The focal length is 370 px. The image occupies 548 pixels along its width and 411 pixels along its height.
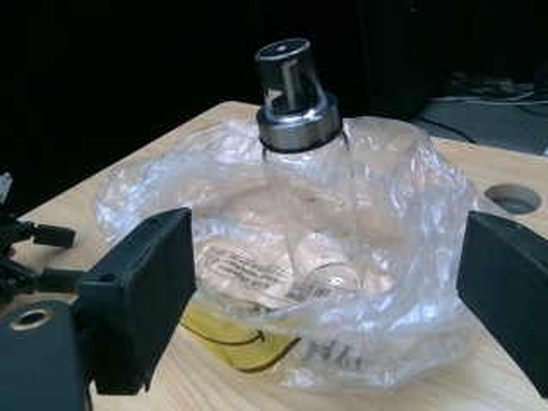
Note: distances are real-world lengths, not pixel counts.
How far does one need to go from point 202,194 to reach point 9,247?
22.0 centimetres

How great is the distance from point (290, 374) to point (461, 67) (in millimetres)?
2096

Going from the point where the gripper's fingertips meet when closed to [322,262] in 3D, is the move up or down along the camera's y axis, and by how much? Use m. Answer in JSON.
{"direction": "down", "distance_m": 0.034}

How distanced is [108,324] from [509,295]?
0.080 m

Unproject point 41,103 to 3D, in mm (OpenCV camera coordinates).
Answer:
(-534, -235, 884)

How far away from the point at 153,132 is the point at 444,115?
1.331 m

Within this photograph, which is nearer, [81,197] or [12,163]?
[81,197]

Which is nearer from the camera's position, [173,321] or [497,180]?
[173,321]

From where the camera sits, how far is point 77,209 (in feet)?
1.759

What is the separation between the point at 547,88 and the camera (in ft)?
5.336

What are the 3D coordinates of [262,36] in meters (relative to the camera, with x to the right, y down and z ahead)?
(-0.037, -0.590, 1.301)

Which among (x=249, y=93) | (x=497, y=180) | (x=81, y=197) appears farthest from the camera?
(x=249, y=93)

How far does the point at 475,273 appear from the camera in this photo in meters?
0.089

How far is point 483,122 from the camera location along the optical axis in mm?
1598

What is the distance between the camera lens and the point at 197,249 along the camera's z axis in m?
0.397

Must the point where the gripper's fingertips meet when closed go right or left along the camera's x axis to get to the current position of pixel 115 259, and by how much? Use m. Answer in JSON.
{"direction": "left", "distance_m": 0.046}

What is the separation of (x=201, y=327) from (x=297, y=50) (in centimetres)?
19.8

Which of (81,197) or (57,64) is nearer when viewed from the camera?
(81,197)

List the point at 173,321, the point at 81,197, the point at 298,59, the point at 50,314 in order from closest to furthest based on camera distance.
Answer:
the point at 50,314
the point at 173,321
the point at 298,59
the point at 81,197

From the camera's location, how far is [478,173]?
39.2 cm

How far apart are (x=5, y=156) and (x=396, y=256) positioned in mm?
909

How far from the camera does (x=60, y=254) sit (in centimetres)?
45.9

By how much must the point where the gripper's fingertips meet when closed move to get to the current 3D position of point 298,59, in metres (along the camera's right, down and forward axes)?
(-0.002, -0.084, 0.083)

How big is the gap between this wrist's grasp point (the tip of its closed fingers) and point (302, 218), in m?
0.128

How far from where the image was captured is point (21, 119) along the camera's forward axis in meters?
0.864

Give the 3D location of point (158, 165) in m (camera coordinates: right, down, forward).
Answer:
(-0.119, -0.042, 0.391)

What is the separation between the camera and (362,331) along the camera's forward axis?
0.676 ft
